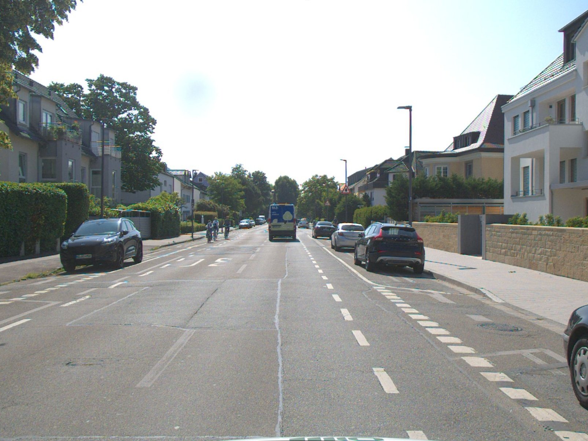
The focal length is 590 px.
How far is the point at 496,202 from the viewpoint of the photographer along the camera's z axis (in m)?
37.2

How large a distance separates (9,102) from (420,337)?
12287 mm

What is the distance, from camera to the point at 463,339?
7.87 m

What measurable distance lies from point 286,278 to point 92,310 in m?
6.24

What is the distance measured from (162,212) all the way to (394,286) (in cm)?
3589

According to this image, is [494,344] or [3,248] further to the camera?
[3,248]

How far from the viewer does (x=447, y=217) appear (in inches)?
1199

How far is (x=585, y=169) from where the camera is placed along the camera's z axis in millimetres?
26315

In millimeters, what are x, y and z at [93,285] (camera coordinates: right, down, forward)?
(-4907, 1522, 14628)

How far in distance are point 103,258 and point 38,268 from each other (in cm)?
283

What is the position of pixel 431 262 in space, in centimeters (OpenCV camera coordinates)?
(490, 142, 2104)

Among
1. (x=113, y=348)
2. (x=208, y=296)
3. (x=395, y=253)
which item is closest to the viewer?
(x=113, y=348)

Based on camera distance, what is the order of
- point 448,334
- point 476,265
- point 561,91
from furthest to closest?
point 561,91 → point 476,265 → point 448,334

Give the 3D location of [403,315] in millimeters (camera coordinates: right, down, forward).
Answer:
(1803, 1494, 9717)

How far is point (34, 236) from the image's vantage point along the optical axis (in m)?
24.8

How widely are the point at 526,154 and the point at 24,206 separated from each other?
77.1 ft

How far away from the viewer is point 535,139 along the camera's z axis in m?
28.1

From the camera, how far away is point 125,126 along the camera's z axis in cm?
5626

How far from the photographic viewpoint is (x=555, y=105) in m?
30.5

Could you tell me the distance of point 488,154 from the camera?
49.6 meters

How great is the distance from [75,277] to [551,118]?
24965mm

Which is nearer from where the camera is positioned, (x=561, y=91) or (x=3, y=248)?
(x=3, y=248)

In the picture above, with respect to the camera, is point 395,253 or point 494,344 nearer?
point 494,344
